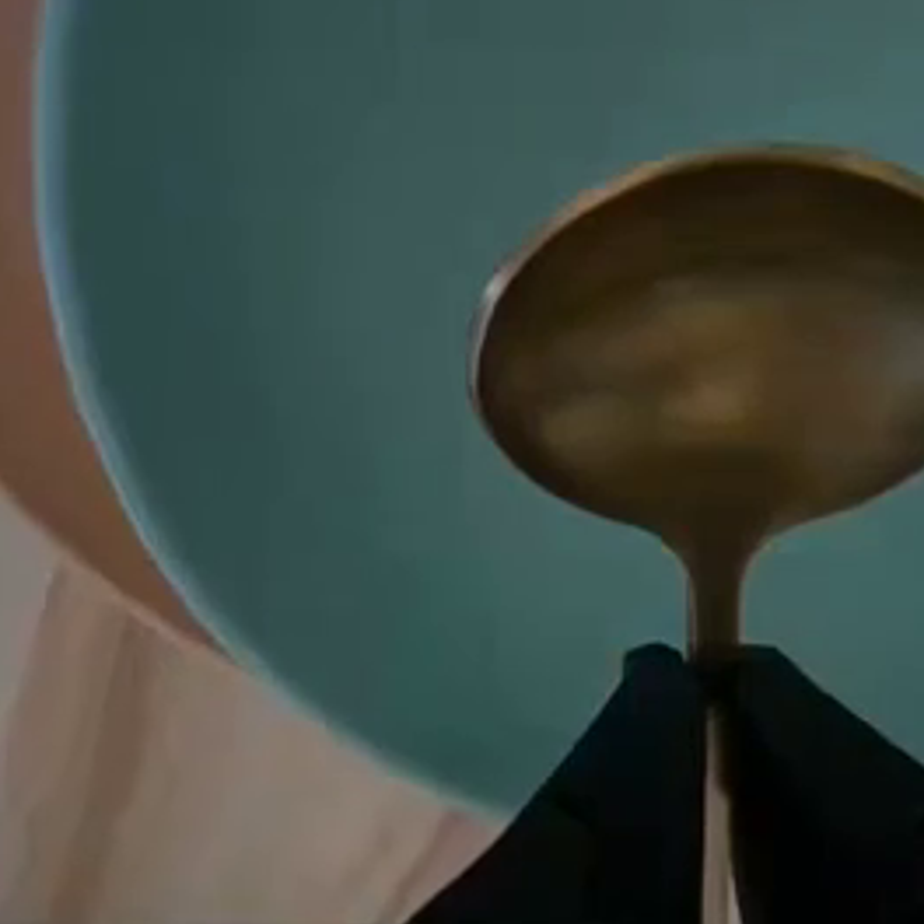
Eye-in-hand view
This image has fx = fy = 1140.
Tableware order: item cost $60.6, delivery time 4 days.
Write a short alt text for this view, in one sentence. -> A black gripper holds a gold-coloured spoon over a round teal dish.
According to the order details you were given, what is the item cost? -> $60.6
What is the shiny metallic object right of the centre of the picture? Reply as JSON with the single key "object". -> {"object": "spoon"}
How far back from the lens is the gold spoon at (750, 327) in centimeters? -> 10.7
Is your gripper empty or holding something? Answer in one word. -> Holding
